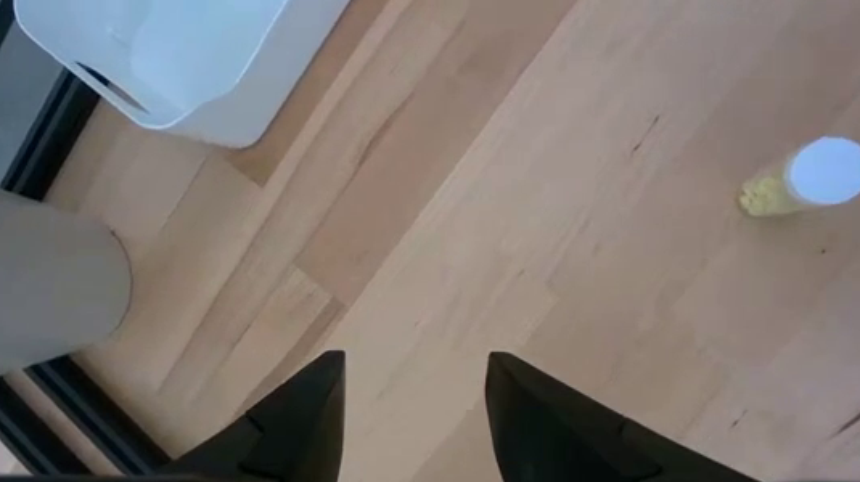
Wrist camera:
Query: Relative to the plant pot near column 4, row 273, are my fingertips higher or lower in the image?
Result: Lower.
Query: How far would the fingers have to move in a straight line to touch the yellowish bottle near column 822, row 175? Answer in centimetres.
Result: 20.8 cm.
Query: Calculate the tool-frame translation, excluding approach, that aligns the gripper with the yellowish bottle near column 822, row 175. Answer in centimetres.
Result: Right: 17.2 cm and up: 2.9 cm.
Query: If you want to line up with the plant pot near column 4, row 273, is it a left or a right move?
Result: Left.
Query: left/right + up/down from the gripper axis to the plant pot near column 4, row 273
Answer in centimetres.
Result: Left: 19.7 cm and down: 2.5 cm.
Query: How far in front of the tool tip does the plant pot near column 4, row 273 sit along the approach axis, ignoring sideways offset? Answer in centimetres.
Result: 15.4 cm.
